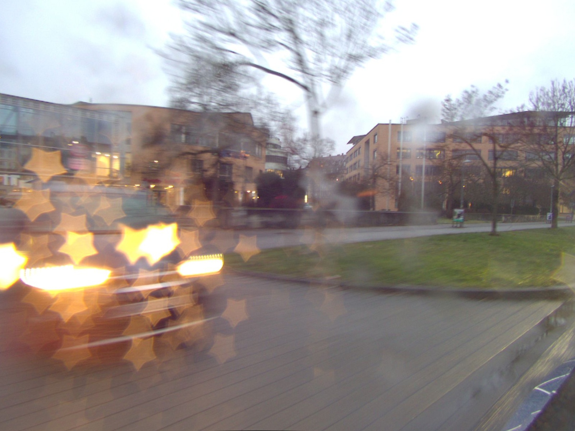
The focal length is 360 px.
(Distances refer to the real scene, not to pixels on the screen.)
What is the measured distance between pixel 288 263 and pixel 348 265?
123cm

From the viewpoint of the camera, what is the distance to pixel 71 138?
14.0 meters

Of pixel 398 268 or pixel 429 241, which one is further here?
pixel 429 241

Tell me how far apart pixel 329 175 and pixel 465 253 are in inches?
588

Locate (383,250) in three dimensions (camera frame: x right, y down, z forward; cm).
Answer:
(265, 94, 1013)

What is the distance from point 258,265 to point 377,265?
240cm

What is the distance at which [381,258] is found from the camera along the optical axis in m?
8.70

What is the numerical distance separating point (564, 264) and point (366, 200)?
24613 millimetres

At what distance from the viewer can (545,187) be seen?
199 feet

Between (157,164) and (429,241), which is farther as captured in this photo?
(157,164)

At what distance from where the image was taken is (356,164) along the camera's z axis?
32928 mm

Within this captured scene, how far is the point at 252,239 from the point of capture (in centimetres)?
1156

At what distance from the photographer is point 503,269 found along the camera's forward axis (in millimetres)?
8258

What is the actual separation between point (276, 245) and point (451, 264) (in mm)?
4371

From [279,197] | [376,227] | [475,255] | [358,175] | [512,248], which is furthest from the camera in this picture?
[358,175]

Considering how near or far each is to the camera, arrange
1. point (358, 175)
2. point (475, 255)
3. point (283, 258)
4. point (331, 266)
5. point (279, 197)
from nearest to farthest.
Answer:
point (331, 266) < point (283, 258) < point (475, 255) < point (279, 197) < point (358, 175)

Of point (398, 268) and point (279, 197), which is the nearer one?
point (398, 268)

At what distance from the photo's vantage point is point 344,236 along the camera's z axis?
13.8 metres

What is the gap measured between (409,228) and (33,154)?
18287mm

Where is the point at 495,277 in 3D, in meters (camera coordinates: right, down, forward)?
(4.04, 1.15, 7.31)

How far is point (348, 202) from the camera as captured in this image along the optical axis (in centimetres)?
3267

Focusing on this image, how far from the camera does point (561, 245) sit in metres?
14.4

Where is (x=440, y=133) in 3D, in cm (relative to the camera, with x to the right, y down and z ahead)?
(729, -379, 1773)
